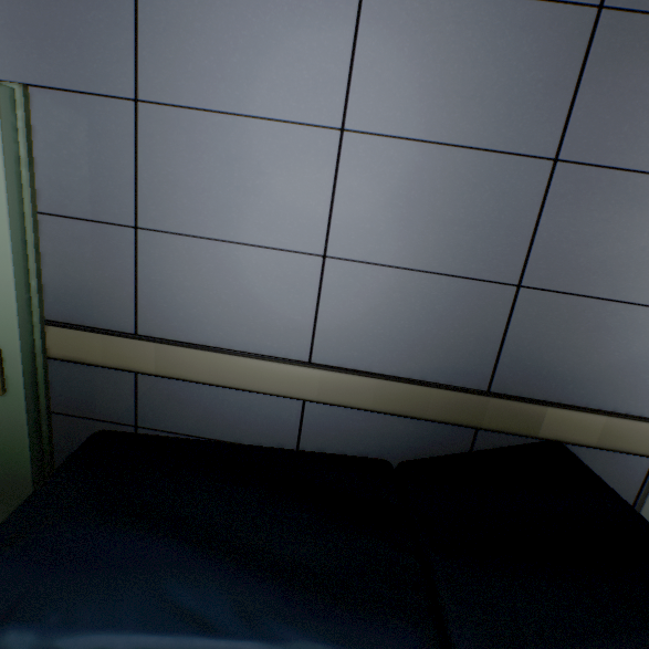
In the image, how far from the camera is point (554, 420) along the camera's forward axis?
1.56 meters

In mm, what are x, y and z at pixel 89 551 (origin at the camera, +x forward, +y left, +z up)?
(985, 645, -619)

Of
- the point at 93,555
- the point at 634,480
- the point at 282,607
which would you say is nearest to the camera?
the point at 282,607

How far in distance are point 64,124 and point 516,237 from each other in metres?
1.87

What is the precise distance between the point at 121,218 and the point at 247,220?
1.79ft

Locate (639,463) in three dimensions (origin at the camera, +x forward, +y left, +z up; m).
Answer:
(1.65, -1.45, -0.64)

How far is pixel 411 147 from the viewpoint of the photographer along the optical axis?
52.8 inches

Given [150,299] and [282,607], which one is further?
[150,299]

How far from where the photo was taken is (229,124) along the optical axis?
1359 mm

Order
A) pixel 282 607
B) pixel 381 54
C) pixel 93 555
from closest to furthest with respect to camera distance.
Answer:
pixel 282 607 → pixel 93 555 → pixel 381 54

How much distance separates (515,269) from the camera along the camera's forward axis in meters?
1.44

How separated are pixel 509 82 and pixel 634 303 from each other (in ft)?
3.32

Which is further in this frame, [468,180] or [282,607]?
[468,180]

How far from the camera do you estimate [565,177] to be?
4.38ft

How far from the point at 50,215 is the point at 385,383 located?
5.32ft

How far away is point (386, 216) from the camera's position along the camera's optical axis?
1.42 meters

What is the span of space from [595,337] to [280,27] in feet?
5.74

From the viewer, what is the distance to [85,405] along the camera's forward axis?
1.77m

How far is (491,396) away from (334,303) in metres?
0.80

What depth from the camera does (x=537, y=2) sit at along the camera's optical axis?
3.89 ft

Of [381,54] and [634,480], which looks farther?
[634,480]

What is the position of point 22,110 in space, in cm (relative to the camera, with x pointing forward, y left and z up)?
(123, 107, 76)

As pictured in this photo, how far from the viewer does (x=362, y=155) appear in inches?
53.5
